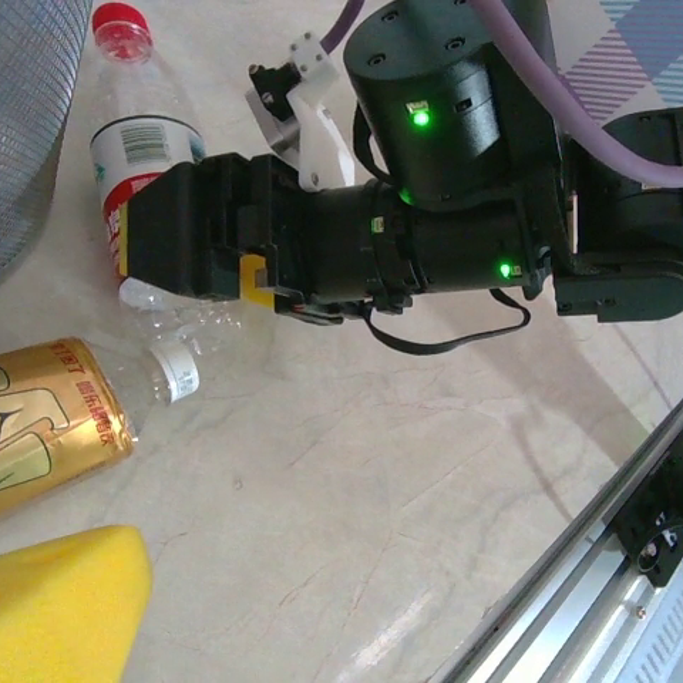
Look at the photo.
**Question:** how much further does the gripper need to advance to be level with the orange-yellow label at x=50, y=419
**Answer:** about 12 cm

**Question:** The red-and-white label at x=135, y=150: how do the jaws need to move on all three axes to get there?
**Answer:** 15 cm left; 4 cm up; 24 cm forward

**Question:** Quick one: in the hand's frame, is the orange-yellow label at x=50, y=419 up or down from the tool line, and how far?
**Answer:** 5 cm down

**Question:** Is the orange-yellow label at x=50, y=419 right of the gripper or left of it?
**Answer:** left

